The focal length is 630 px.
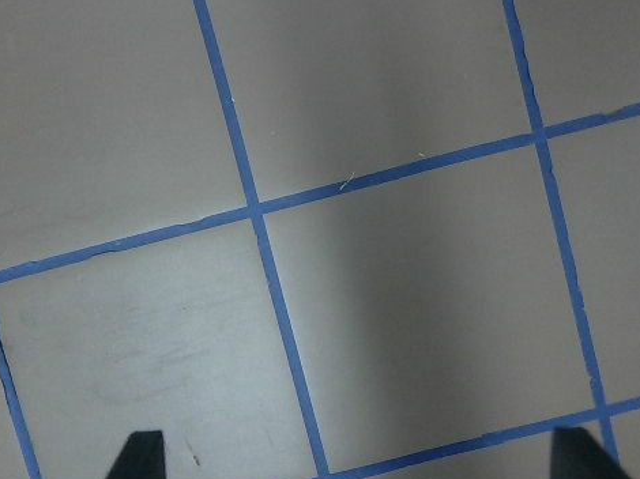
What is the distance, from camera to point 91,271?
526 millimetres

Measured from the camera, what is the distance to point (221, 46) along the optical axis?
50.7 cm

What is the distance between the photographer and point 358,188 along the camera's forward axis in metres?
0.520

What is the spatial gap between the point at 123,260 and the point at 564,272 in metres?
0.367

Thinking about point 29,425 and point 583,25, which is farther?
point 29,425

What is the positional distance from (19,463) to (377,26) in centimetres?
47.8

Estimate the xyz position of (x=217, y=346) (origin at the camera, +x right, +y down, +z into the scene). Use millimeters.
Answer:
(-87, 90, 534)

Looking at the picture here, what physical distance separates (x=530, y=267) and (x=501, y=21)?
20.3cm

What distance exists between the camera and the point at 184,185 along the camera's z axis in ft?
1.702

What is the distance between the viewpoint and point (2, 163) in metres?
0.516

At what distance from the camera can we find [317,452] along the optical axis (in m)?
0.544

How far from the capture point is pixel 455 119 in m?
0.514

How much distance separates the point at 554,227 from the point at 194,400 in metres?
0.335

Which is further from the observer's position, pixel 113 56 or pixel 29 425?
pixel 29 425

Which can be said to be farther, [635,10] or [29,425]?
[29,425]

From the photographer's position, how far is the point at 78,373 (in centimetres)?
53.6

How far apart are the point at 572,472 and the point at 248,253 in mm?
407

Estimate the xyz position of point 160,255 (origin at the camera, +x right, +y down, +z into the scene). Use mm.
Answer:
(-134, 13, 525)

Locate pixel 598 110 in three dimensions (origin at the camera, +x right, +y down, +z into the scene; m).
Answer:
(0.227, -0.105, 0.514)

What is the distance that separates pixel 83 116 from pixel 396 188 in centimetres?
26.5

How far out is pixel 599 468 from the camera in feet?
0.418
